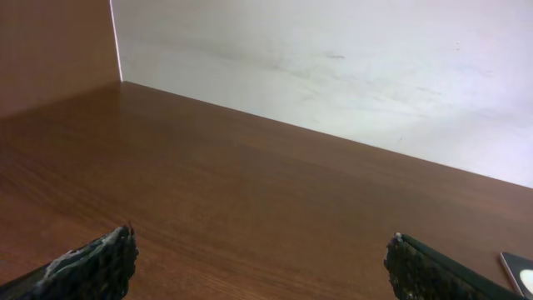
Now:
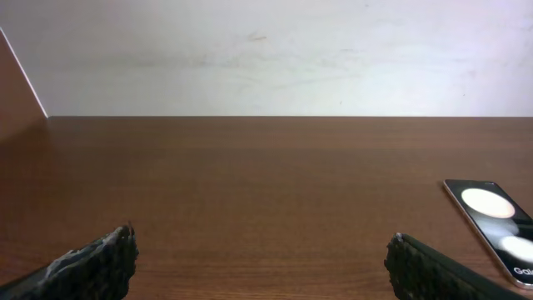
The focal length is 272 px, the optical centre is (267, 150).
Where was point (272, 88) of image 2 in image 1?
[335, 107]
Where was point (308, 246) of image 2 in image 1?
[345, 276]
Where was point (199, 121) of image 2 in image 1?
[256, 120]
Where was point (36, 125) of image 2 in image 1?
[111, 86]
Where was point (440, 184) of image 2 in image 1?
[496, 255]
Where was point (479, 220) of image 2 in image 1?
out of view
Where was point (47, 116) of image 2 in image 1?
[122, 80]
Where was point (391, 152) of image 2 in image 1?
[444, 204]
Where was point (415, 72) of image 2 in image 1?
[491, 129]
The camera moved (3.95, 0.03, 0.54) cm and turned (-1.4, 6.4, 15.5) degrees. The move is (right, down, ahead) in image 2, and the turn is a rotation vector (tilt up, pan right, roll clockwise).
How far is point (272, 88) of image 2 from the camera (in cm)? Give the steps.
In image 1: (335, 107)
Lens distortion: small
Without the rotation = (335, 107) rotated by (1.4, -6.4, -15.5) degrees = (290, 89)
Disparity in x = 290 − 272 = 18 px
Pixels from centre = 290 − 267 = 23 px
Depth = (focal length × move right − pixels from centre × move ahead) ÷ disparity = (272 × 3.95 − 23 × 0.54) ÷ 18 = (1074.4 − 12.42) ÷ 18 = 1061.98 ÷ 18 = 59.0 cm
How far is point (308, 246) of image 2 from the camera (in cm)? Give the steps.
In image 1: (345, 276)
Lens distortion: small
Without the rotation = (345, 276) rotated by (1.4, -6.4, -15.5) degrees = (341, 244)
Disparity in x = 341 − 308 = 33 px
Pixels from centre = 341 − 267 = 74 px
Depth = (focal length × move right − pixels from centre × move ahead) ÷ disparity = (272 × 3.95 − 74 × 0.54) ÷ 33 = (1074.4 − 39.96) ÷ 33 = 1034.44 ÷ 33 = 31.3 cm
